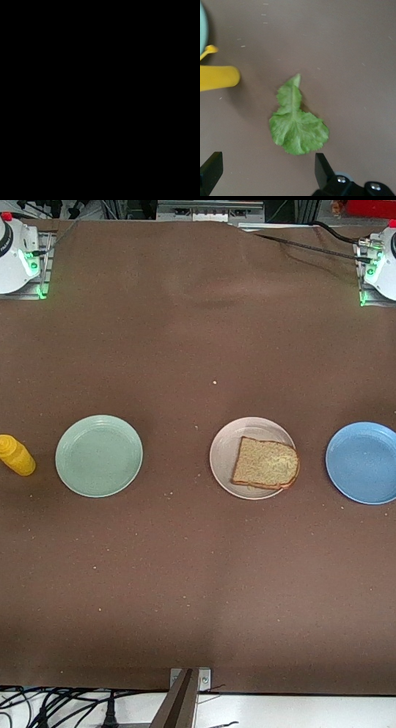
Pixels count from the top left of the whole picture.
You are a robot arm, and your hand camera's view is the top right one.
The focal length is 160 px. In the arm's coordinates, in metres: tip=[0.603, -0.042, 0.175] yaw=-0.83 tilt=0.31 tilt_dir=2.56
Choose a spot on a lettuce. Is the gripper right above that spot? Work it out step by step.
Lettuce: pixel (296, 131)
Spot straight below the gripper: (298, 113)
Gap right in the image ≈ -0.003 m
Gap up in the image ≈ -0.040 m
Image right, in the arm's axes = (cos(yaw), sin(yaw)) = (cos(-0.83), sin(-0.83)) = (0.675, -0.738)
Image up, in the arm's axes = (-sin(yaw), cos(yaw)) = (0.738, 0.675)
Move = gap right × image right + gap up × image up = -0.003 × (0.675, -0.738) + (-0.040) × (0.738, 0.675) = (-0.032, -0.025) m
Target = tip + move = (0.603, -0.042) + (-0.032, -0.025) = (0.571, -0.067) m
Distance to move = √((-0.032)² + (-0.025)²) = 0.041 m
Lined up (within 0.02 m)? 0.041 ≥ 0.02, so no
